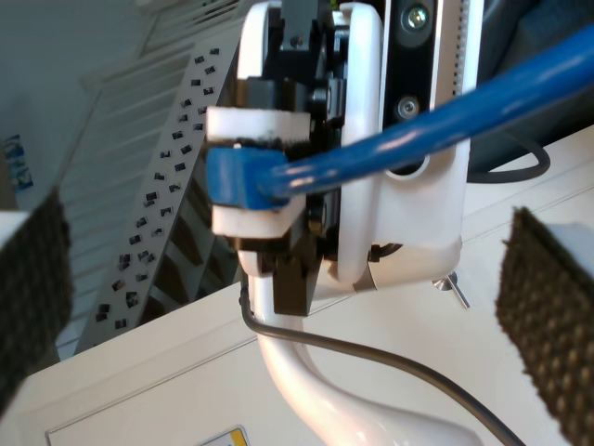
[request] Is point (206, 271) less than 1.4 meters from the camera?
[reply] No.
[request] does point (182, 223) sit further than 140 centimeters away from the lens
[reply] Yes.
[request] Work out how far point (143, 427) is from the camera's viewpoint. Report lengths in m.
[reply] Somewhere near 1.454 meters.
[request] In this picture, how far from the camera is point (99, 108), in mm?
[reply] It's about 3550 millimeters away.
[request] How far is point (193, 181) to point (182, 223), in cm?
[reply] Straight line: 25.3 centimeters.
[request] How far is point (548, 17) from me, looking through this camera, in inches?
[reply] It's roughly 39.7 inches from the lens.
